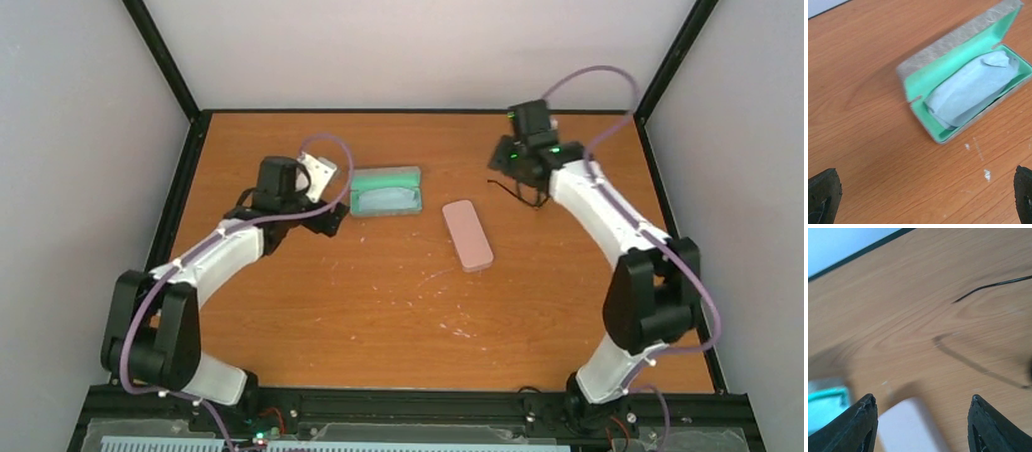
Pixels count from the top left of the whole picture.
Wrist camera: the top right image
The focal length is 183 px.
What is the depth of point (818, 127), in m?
0.25
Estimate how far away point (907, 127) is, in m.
0.24
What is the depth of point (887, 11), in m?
0.32
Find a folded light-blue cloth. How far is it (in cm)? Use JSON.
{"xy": [971, 88], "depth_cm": 24.9}
